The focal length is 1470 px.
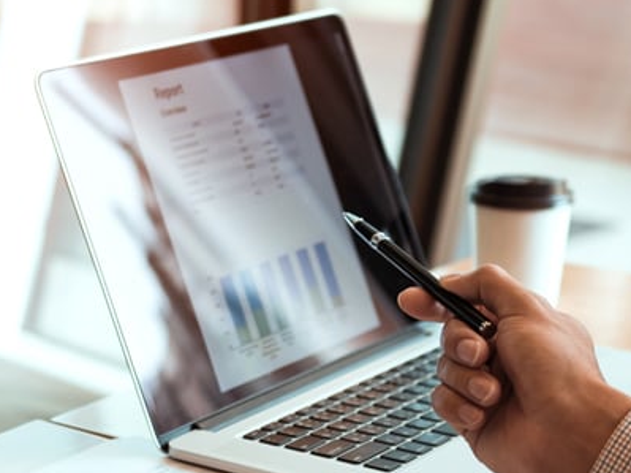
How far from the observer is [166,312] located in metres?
1.11

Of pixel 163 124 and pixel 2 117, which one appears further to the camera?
pixel 2 117

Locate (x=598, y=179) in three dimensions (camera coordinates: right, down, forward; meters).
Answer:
(0.65, -0.13, 3.39)

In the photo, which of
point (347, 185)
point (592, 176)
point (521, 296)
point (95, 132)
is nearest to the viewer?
point (521, 296)

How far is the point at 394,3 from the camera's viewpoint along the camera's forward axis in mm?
2940

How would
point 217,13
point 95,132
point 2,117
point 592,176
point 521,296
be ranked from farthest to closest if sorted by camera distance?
point 592,176 > point 217,13 > point 2,117 > point 95,132 > point 521,296

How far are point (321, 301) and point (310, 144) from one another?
140 mm

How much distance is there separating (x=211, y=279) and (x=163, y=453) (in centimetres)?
15

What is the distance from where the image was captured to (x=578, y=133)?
334 centimetres

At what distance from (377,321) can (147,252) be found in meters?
0.26

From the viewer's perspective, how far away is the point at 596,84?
330 cm

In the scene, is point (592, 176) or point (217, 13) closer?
point (217, 13)

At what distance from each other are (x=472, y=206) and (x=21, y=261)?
3.68 feet

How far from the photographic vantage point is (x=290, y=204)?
4.08 feet

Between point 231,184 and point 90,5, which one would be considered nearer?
point 231,184

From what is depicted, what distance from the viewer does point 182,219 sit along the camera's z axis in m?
1.15

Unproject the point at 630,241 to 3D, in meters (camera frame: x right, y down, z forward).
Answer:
(0.72, 0.01, 3.38)

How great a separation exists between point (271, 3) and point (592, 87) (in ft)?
3.06

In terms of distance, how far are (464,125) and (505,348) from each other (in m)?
2.10

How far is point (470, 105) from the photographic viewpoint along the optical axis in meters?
2.96

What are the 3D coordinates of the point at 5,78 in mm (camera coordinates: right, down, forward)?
(-469, -239, 2222)

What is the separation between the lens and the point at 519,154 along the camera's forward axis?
334cm

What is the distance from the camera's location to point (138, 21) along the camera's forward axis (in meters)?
2.46
